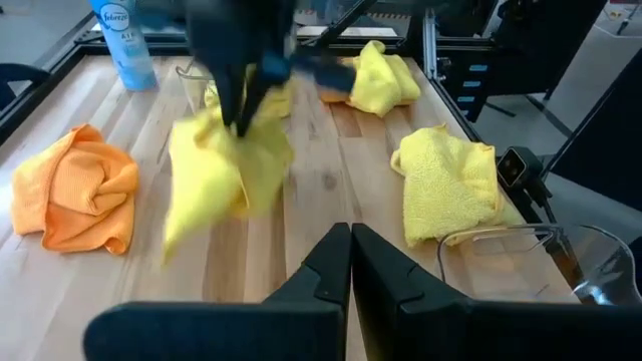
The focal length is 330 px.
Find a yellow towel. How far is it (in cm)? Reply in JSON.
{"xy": [453, 199], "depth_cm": 36.5}
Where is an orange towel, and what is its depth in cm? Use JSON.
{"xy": [74, 185], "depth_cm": 36.2}
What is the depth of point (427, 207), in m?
0.38
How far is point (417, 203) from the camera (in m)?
0.39
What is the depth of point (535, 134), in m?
2.12
